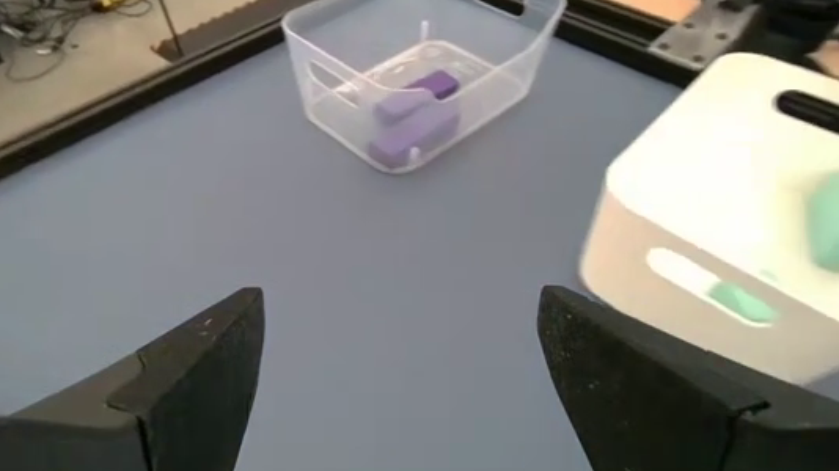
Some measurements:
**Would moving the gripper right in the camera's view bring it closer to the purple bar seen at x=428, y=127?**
yes

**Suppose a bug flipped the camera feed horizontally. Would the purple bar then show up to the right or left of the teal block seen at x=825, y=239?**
right

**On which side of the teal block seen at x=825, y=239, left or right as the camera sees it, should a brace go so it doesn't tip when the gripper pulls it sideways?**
left

